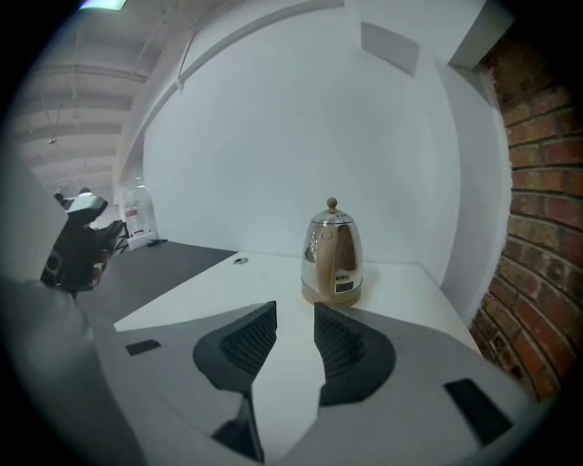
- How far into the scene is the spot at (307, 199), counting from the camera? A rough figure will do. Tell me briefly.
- I'd say 47 cm.
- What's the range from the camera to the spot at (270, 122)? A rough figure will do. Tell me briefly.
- I'd estimate 44 cm.
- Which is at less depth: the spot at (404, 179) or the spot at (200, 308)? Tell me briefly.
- The spot at (200, 308), by the look of it.
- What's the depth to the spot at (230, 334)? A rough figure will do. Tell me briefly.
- The camera is 6 cm from the spot at (230, 334).
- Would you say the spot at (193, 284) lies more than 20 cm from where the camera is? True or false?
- true
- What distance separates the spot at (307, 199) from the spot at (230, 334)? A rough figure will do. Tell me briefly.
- Close to 46 cm.
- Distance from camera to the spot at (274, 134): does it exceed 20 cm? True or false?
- true
